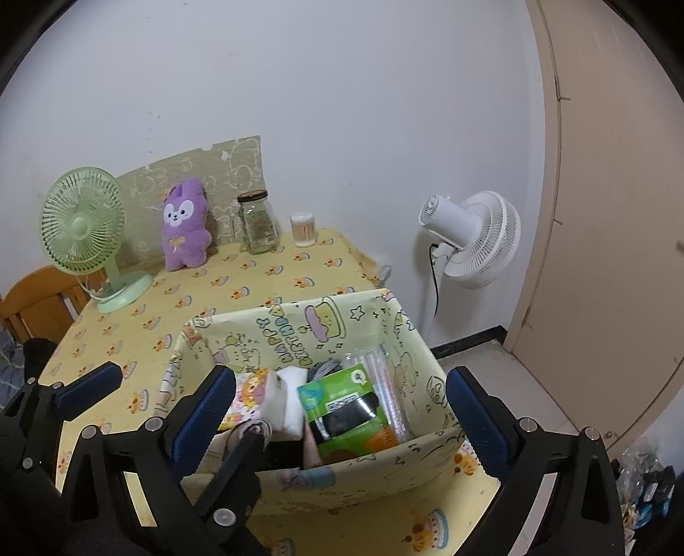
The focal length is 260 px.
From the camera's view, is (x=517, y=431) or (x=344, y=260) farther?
(x=344, y=260)

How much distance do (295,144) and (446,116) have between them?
46.7cm

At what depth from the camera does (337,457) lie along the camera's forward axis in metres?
0.153

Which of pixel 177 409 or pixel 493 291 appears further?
pixel 493 291

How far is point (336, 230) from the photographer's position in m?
0.738

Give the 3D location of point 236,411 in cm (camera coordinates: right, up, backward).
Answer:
(-7.5, -8.4, -16.7)

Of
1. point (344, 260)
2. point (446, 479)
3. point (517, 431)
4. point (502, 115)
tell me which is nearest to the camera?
point (517, 431)

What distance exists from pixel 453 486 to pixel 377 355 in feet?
0.449

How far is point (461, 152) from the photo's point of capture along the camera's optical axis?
27.24 inches

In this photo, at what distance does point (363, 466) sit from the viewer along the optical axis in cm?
10.9

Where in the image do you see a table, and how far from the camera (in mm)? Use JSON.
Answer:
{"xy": [264, 273], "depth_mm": 504}

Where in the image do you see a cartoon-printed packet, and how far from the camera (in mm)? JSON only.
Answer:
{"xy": [246, 396], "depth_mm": 173}

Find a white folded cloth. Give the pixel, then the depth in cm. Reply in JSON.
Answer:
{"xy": [294, 403], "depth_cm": 18.3}

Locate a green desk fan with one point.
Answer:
(87, 240)

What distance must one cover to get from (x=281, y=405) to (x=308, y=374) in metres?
0.053

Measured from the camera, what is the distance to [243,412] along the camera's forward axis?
0.532 feet

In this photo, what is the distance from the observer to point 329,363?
231 mm

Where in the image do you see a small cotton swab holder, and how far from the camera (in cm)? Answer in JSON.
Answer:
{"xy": [304, 230], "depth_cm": 59.0}

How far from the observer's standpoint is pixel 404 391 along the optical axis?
201 mm

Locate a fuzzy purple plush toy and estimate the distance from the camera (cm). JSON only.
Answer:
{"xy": [185, 226], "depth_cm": 52.8}

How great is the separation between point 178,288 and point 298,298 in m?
0.285

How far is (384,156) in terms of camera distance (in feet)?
2.153

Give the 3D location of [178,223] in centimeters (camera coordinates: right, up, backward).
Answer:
(-38.1, 16.7, -52.1)
